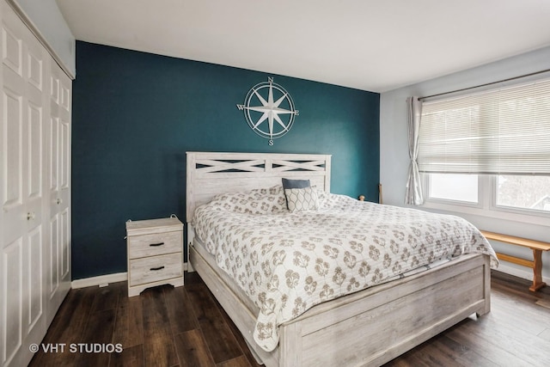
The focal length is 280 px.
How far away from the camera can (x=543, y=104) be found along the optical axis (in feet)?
9.50

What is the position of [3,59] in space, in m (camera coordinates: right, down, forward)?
(-1.31, -0.60, 1.35)

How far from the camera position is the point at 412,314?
6.05 ft

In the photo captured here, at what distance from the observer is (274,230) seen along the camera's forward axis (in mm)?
1975

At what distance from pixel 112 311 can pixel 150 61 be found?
2.53m

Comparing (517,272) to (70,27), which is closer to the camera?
(70,27)

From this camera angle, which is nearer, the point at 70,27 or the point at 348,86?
the point at 70,27

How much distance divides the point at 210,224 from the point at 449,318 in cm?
203

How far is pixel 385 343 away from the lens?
171 cm

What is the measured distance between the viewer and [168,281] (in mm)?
2756

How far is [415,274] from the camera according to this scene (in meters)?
1.88

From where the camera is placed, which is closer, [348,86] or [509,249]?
[509,249]

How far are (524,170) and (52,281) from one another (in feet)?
15.2

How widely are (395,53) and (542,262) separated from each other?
273 cm

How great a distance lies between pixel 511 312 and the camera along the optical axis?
235 centimetres

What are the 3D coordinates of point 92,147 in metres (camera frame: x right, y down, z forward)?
(-1.85, -0.37, 2.82)

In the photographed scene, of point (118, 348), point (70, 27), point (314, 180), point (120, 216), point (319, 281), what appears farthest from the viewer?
point (314, 180)

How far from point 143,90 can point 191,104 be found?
0.52 m

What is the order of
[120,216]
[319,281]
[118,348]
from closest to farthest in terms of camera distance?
[319,281] → [118,348] → [120,216]

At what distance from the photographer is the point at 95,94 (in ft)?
9.27

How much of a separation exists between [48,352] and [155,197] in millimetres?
1622

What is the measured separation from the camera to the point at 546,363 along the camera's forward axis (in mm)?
1744

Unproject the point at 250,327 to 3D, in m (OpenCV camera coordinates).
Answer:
(-0.15, 0.88, 1.69)
